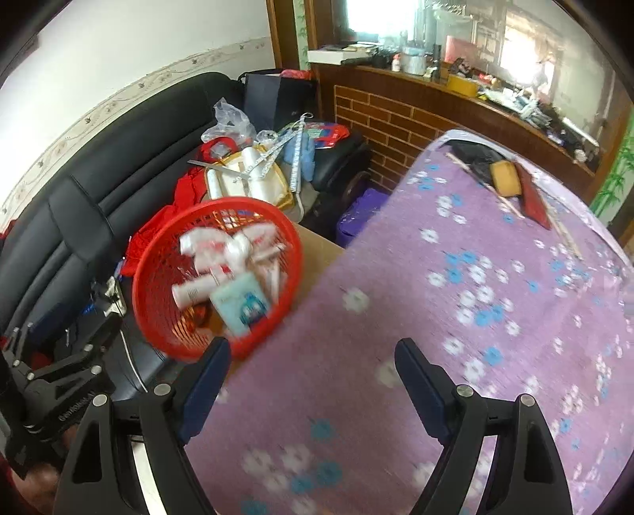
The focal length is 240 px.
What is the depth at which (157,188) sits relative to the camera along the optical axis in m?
0.795

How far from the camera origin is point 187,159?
84.2 cm

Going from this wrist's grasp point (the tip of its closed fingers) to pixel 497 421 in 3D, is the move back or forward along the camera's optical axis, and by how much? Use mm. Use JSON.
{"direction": "back", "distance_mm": 76}

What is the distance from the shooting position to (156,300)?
0.255 metres

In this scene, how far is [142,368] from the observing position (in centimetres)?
55.2

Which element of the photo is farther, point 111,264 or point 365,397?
point 111,264

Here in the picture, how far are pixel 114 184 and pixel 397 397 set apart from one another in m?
1.077

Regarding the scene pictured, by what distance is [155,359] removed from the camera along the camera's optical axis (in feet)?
1.889

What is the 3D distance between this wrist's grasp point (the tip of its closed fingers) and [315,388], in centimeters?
10.0

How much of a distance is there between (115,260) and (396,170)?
4.043ft

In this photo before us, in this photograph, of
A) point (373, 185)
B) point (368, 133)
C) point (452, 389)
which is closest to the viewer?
point (452, 389)

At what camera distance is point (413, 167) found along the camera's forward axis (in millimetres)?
421

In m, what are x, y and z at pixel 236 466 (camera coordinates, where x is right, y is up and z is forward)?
(-0.069, -0.173, 0.159)

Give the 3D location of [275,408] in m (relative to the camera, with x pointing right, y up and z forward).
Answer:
(-0.033, -0.121, 0.193)

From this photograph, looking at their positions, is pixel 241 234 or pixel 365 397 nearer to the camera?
pixel 365 397

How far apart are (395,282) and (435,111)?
73.1cm

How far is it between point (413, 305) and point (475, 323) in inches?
3.16

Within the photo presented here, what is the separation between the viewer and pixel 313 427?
183mm

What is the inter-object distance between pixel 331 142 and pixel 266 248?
0.743 m

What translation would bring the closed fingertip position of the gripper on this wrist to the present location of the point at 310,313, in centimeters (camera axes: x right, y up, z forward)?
(-0.4, -0.4, 11.4)

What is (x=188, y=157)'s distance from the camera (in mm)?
844

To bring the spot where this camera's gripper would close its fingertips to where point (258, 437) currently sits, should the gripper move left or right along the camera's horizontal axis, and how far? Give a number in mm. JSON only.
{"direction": "left", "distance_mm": 49}

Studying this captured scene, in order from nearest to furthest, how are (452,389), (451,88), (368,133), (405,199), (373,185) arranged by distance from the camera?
(452,389), (405,199), (451,88), (368,133), (373,185)

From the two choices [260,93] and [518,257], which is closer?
[518,257]

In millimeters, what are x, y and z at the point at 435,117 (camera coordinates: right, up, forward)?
(417, 531, 621)

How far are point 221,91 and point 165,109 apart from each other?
0.265 metres

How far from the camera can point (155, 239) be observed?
0.868 ft
